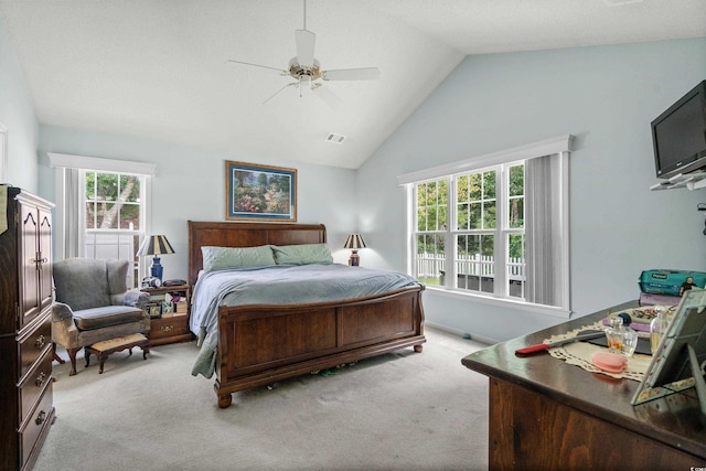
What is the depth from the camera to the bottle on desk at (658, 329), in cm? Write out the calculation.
Edge pixels: (667, 310), (650, 352)
Physical span across the line of sight ~ 16.1 cm
Span in pixels = sqrt((667 - 650)**2 + (352 - 310)**2) = 45 px
Focal length ~ 330 px
Distance from the camera = focal length * physical span / span in pixels = 330 * 16.1 / 45 = 118.1 cm
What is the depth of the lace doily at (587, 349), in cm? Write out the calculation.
Edge pixels: (552, 335), (646, 371)
Physical span across the line of sight ~ 34.5 cm
Span in pixels = sqrt((646 - 552)**2 + (371 - 335)**2) = 101 px
Distance from the camera = focal length * physical span / span in pixels = 330 * 34.5 / 101 = 112.7 cm
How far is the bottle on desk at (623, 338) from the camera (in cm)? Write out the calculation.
Edge pixels: (625, 313), (625, 357)
Physical span across the line of sight ~ 15.6 cm
Span in pixels = 357 - 313 = 44 px
Distance from the camera = focal length * physical span / span in pixels = 330 * 15.6 / 44 = 117.0 cm
